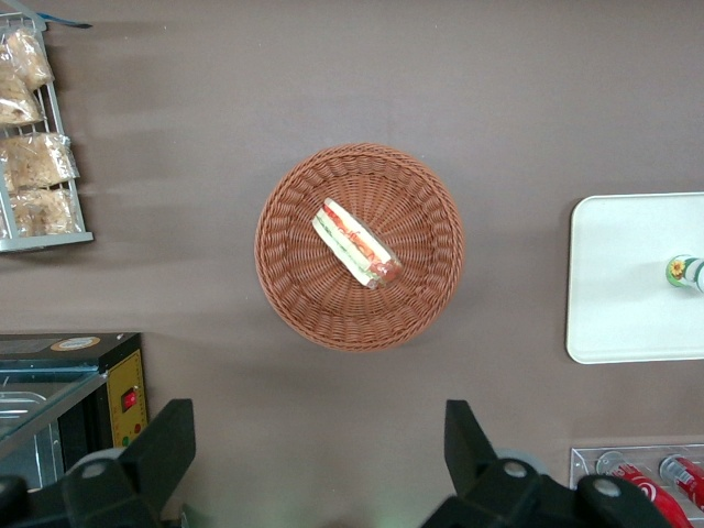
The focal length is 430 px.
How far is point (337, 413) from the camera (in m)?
0.665
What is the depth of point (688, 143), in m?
0.621
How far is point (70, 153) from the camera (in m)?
0.590
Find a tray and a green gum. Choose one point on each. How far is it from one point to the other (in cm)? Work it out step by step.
Tray: pixel (622, 276), depth ≈ 64.4 cm
Green gum: pixel (686, 272), depth ≈ 60.6 cm
Gap in the image plane ≈ 6.9 cm
Depth gap = 64.4 - 60.6 = 3.8 cm
Straight-line distance = √(gap in the image plane² + depth gap²) = √(6.9² + 3.8²) = 7.9 cm
